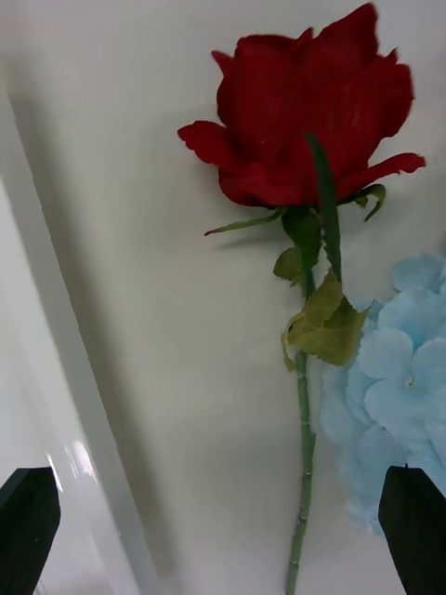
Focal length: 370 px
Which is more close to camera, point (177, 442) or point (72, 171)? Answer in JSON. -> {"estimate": "point (72, 171)"}
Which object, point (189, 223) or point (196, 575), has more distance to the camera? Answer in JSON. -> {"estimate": "point (196, 575)"}
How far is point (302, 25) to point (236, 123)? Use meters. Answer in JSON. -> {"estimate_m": 0.076}
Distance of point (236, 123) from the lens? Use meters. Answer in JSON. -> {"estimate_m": 0.135}
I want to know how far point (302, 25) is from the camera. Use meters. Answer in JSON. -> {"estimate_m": 0.167}
